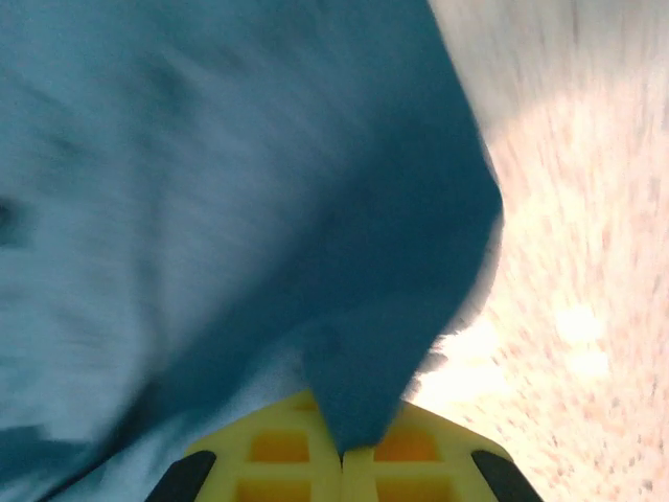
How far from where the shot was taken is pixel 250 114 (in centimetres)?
16.4

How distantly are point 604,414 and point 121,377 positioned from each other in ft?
0.757

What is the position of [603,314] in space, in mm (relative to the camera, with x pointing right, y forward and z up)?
(105, 159, -23)

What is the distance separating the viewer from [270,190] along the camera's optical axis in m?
0.172

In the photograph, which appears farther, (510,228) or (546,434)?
(546,434)

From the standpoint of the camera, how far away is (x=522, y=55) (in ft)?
0.455

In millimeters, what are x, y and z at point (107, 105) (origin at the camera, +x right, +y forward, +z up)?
(-101, 179, 66)

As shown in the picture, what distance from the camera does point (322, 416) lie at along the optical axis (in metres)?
0.075

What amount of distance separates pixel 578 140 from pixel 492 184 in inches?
1.25

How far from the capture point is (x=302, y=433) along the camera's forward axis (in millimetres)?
70

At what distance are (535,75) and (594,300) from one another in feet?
0.288

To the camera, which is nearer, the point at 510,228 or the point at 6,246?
the point at 510,228

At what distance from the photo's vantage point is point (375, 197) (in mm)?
165

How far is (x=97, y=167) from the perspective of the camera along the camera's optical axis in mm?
189

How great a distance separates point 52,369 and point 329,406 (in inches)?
8.43

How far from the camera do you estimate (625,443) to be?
0.568 feet

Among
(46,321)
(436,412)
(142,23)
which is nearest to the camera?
(142,23)

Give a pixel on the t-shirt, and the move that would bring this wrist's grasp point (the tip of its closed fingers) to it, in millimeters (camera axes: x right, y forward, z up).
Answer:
[231,188], offset (-46, 83, 63)
